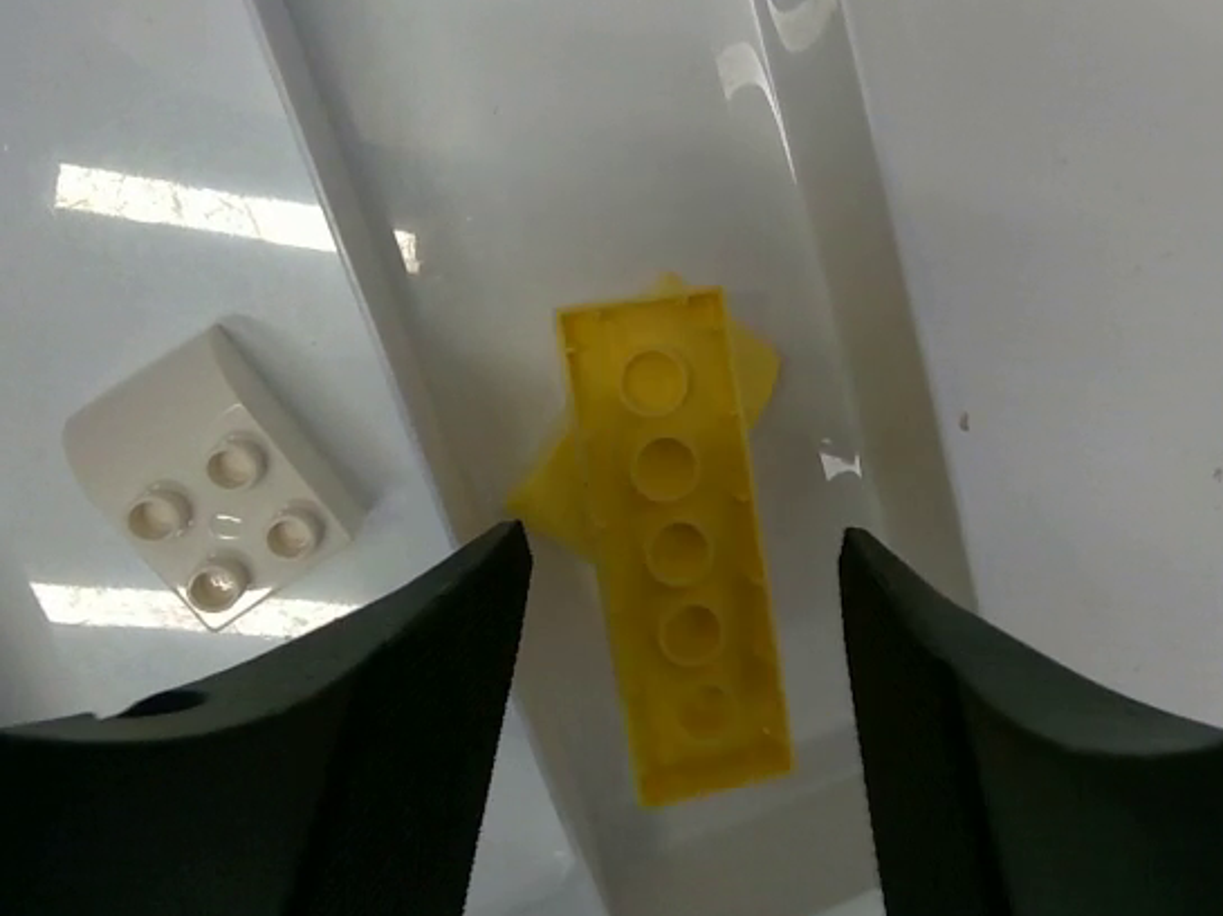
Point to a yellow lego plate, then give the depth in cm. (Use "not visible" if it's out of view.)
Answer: x=674, y=542, 16.3 cm
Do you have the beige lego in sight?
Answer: yes
